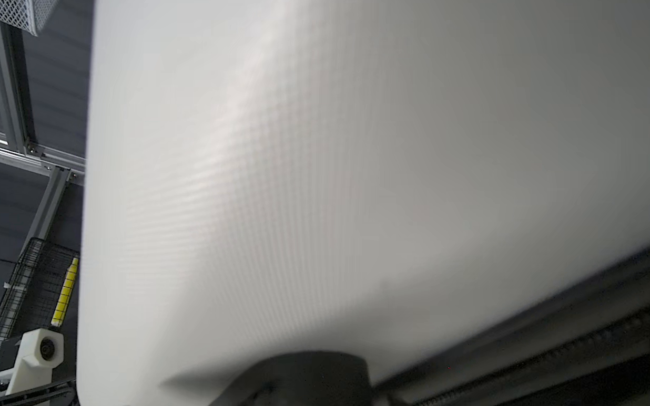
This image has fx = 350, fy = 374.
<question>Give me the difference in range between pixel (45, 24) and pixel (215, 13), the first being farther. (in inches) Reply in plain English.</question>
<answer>The depth of pixel (45, 24) exceeds that of pixel (215, 13) by 18 in.</answer>
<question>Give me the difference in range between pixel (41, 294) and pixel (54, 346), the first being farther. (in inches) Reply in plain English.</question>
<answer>The depth of pixel (41, 294) exceeds that of pixel (54, 346) by 12 in.</answer>
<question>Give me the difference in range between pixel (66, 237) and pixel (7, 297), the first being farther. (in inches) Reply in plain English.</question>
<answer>The depth of pixel (66, 237) exceeds that of pixel (7, 297) by 5 in.</answer>
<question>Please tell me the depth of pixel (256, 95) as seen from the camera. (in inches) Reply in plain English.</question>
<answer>In camera coordinates, pixel (256, 95) has a depth of 2 in.</answer>
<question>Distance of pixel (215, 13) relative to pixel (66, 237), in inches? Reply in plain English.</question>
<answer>Between pixel (66, 237) and pixel (215, 13), the distance is 33 in.</answer>
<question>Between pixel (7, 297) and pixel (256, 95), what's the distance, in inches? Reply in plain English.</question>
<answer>The Euclidean distance from pixel (7, 297) to pixel (256, 95) measures 31 in.</answer>
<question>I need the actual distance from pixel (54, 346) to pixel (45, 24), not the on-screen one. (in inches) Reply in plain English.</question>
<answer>The distance separating pixel (54, 346) and pixel (45, 24) is roughly 18 in.</answer>
